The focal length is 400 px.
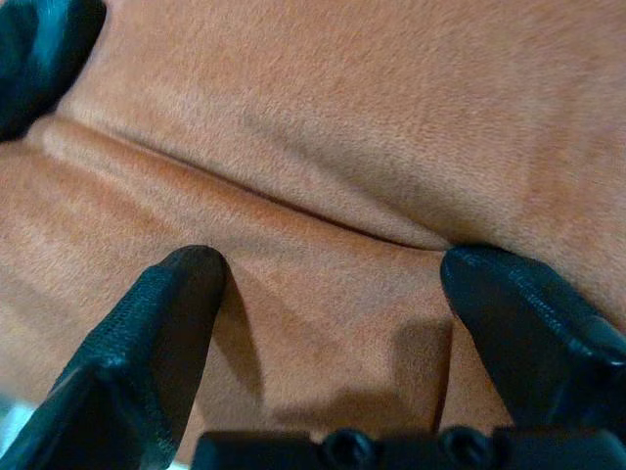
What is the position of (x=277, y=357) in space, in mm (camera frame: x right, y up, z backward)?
(-10, -33, -106)

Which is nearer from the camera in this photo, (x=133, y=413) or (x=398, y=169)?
(x=133, y=413)

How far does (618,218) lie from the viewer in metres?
0.077

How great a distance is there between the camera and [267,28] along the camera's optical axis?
0.331ft

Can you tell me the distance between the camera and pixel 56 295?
0.370 feet

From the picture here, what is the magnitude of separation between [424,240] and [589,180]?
0.036 m

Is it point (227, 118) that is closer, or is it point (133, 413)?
point (133, 413)

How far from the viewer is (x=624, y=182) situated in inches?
3.09

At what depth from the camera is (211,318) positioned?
0.323 feet

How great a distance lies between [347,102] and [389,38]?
1.8cm

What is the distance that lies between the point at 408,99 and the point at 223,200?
0.053m

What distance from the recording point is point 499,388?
83 mm

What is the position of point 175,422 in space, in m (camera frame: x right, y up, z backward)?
(-0.025, -0.034, -0.071)

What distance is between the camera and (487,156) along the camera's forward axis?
0.267 ft

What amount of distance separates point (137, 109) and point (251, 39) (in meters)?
0.042

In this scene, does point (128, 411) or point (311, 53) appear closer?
point (128, 411)

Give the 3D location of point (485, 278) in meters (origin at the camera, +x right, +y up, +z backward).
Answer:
(0.036, -0.009, -0.083)

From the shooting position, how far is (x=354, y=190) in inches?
3.95

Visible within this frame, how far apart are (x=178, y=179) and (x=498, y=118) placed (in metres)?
0.083

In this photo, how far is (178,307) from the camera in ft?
0.244

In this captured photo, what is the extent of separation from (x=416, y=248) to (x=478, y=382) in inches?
1.38
